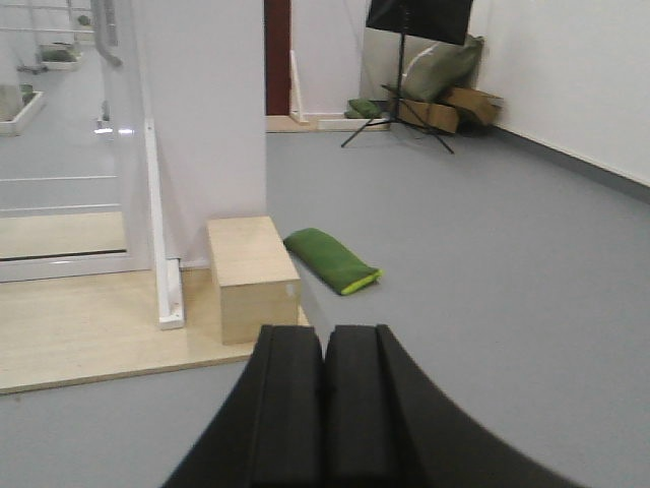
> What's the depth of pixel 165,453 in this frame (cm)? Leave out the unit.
118.0
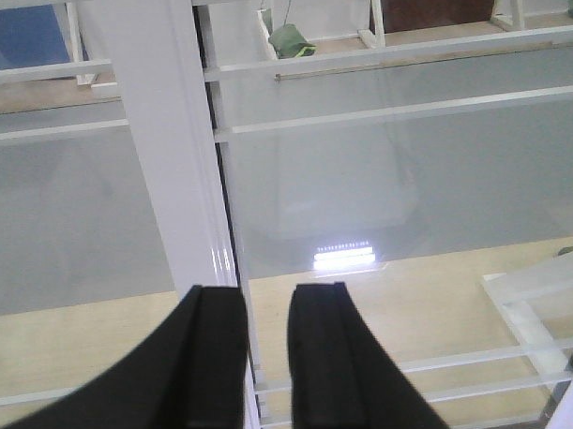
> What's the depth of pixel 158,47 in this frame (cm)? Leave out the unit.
39.2
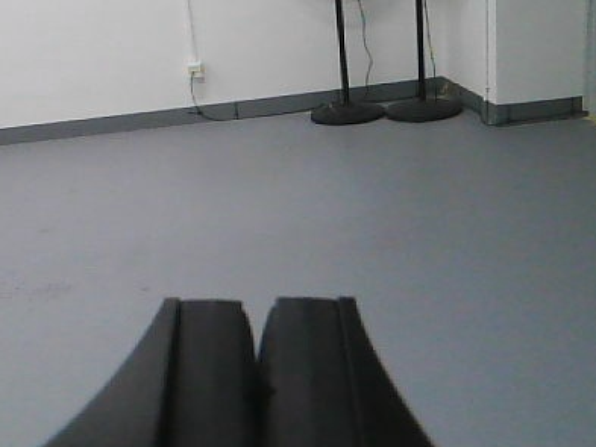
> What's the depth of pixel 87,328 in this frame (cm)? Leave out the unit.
205.8
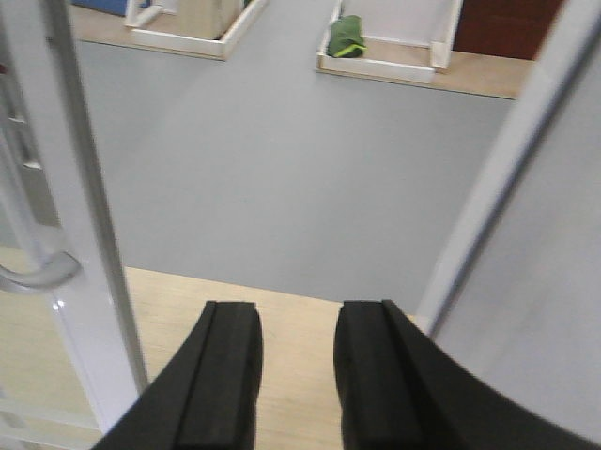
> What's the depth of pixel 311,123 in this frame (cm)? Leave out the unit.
215.8
